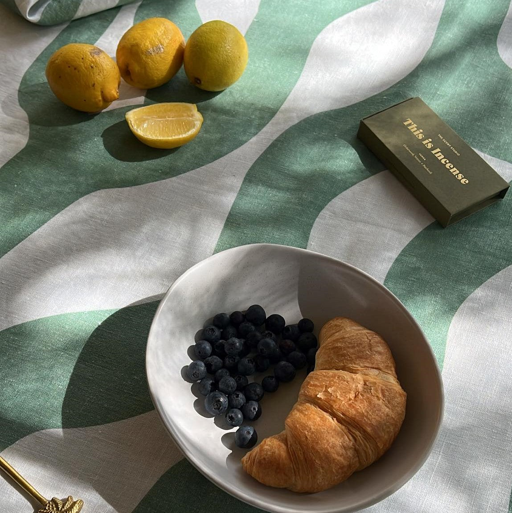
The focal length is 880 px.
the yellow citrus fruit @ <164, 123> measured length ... 6.7 centimetres
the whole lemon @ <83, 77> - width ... 6.0 centimetres
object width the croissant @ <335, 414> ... 7.2 centimetres
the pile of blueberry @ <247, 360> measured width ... 9.9 centimetres
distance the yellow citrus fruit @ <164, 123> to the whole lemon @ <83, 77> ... 8.3 centimetres
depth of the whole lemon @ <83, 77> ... 79.7 centimetres
